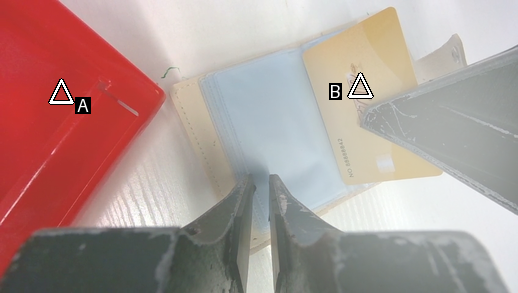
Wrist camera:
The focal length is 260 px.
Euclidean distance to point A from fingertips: 11.4 cm
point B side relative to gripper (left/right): Right
